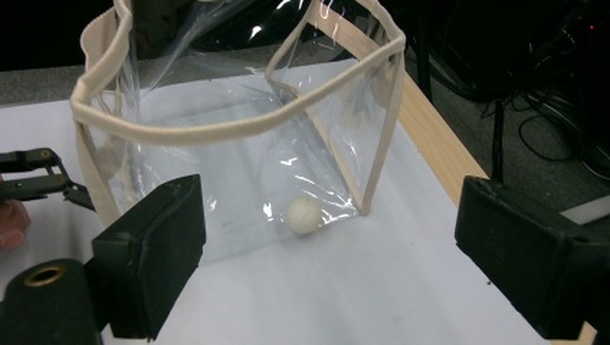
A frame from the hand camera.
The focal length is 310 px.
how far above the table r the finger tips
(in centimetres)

The drop is 23.0 cm.

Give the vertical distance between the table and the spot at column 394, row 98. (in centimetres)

It's 15.7 cm up.

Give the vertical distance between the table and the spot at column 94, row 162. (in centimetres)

Its height is 17.5 cm.

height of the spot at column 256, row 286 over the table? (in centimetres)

Its height is 0.0 cm.

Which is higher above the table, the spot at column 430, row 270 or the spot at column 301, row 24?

The spot at column 301, row 24 is higher.

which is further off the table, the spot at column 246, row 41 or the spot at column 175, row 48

It's the spot at column 175, row 48.

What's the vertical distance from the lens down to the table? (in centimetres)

It's 32.6 cm up.

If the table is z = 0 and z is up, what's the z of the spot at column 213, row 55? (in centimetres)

Its height is 7.4 cm.

